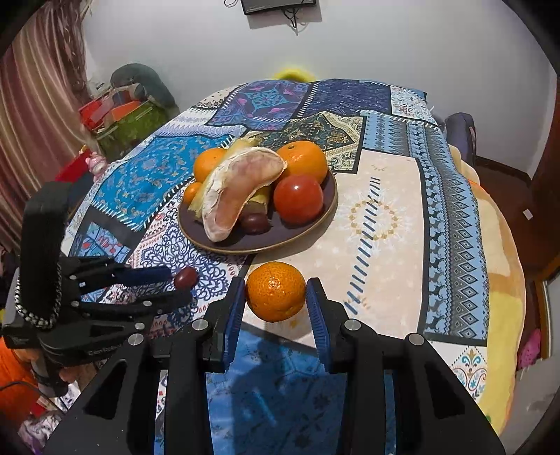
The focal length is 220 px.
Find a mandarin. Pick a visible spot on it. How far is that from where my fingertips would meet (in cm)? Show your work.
Where the fingertips would meet: pixel (275, 291), depth ~ 12.9 cm
Mandarin: pixel (275, 285), depth ~ 11.5 cm
Ahead = object depth - fingertip depth = 11.5 - 12.9 = -1.4 cm
Right of the fingertips ~ 0.0 cm
Down from the fingertips ~ -0.8 cm
Distance = sqrt(ahead**2 + right**2 + down**2) = sqrt((-1.4)**2 + 0.0**2 + (-0.8)**2) = 1.6 cm
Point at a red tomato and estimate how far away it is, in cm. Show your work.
Location: (298, 195)
Edges: (296, 175), (300, 225)
Size in the image = sqrt((300 - 296)**2 + (225 - 175)**2) = 50 px
True size ~ 4.7 cm
Depth = focal length * true size / size in the image = 220 * 4.7 / 50 = 20.7 cm
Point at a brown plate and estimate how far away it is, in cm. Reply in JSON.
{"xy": [280, 234], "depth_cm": 20.7}
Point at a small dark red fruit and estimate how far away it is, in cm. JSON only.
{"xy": [185, 278], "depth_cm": 19.7}
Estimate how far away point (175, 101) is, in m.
1.292
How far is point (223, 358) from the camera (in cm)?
6.4
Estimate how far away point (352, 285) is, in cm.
17.7
